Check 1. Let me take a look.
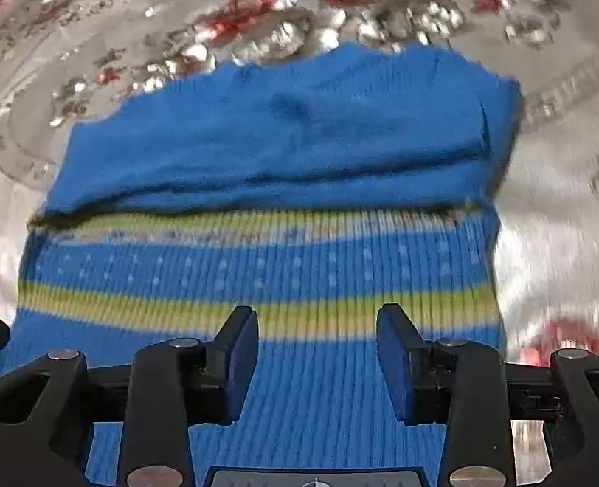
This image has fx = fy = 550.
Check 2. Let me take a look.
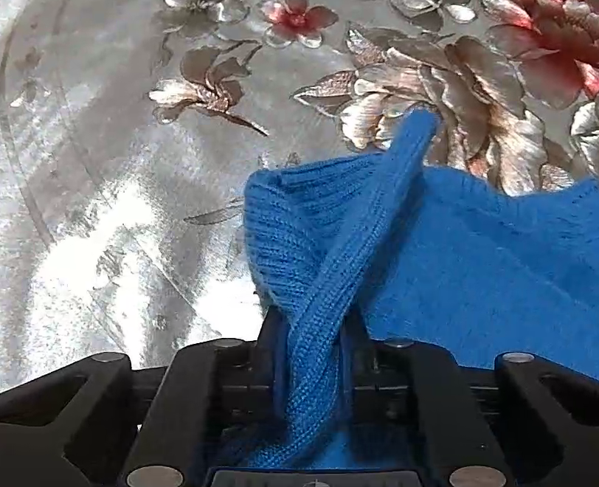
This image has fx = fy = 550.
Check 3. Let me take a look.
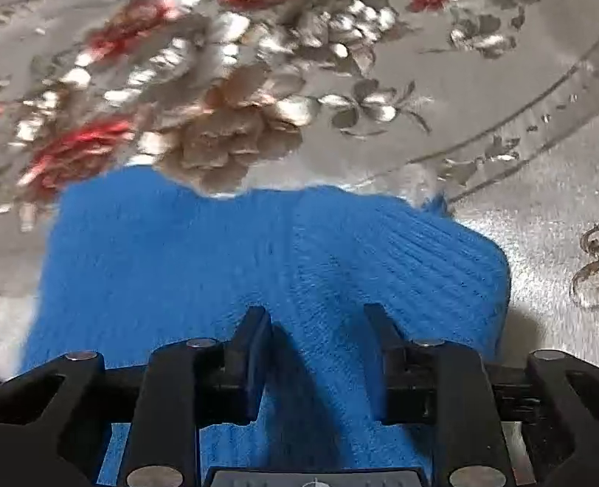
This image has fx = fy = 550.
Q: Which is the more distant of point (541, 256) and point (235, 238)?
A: point (541, 256)
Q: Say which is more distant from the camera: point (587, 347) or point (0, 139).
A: point (0, 139)
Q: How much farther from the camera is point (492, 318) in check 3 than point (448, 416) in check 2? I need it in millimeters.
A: 61 mm
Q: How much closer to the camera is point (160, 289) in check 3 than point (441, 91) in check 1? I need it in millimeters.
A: 179 mm
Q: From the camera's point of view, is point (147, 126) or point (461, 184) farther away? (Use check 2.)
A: point (147, 126)
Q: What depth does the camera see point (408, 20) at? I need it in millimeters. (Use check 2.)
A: 273 mm
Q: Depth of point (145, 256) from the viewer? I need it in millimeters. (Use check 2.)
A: 205 mm
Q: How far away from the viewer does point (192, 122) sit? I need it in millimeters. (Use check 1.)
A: 401 mm
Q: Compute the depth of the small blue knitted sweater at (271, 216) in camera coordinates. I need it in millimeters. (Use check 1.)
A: 337 mm
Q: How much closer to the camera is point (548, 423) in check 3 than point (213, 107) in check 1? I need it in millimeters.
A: 361 mm
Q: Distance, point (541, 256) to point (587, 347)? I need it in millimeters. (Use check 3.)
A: 43 mm
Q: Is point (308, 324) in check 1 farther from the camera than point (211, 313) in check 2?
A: yes
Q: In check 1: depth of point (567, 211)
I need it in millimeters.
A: 280 mm
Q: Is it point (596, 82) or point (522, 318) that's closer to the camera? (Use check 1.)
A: point (522, 318)
